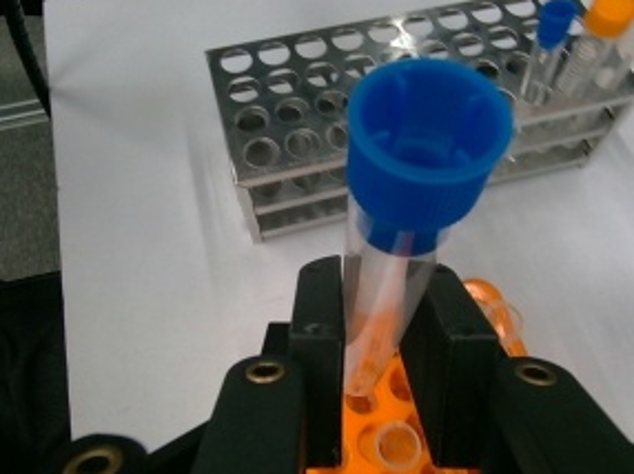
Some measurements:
Query: Suppose the orange cap at x=599, y=21 and the blue cap at x=428, y=109 traded spots. Would the orange cap at x=599, y=21 then be nearer the camera than the blue cap at x=428, y=109?
Result: Yes
Query: Seen from the camera, does reaching the blue cap at x=428, y=109 from its left put the hand between the orange cap at x=599, y=21 and the blue cap at x=428, y=109?
Result: No
Query: When the blue cap at x=428, y=109 is dragged toward the photo's centre, which side of it trails, left or right?
Result: Right
Query: Would an on-camera flash light the orange cap at x=599, y=21 less strongly than the blue cap at x=428, y=109?
Result: Yes
